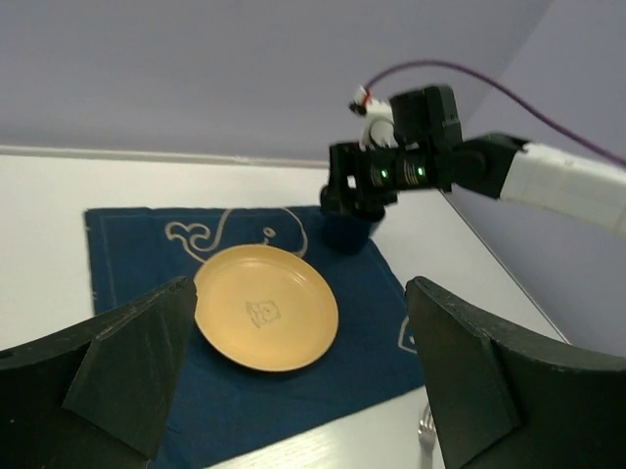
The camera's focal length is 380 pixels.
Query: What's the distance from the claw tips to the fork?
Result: 433 mm
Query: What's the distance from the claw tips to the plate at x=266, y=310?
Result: 385 mm
